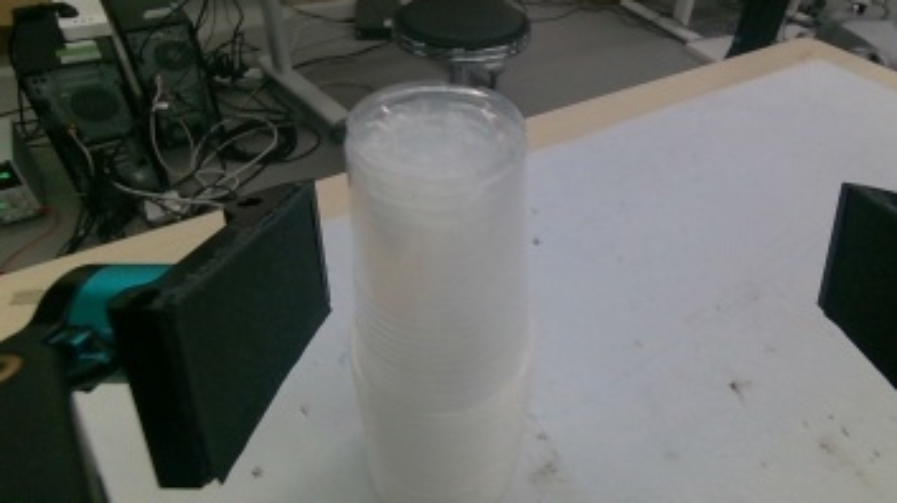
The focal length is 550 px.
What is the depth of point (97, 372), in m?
0.07
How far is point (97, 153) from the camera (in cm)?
120.6
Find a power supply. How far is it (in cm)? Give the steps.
Position in the image: (13, 179)
Opposite edges: (13, 130), (13, 219)
Size in the image = 219 − 130 = 89 px
Physical size ≈ 20.8 cm
Depth = focal length × physical size / size in the image = 550 × 20.8 / 89 = 128.5 cm
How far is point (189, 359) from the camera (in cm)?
6.1
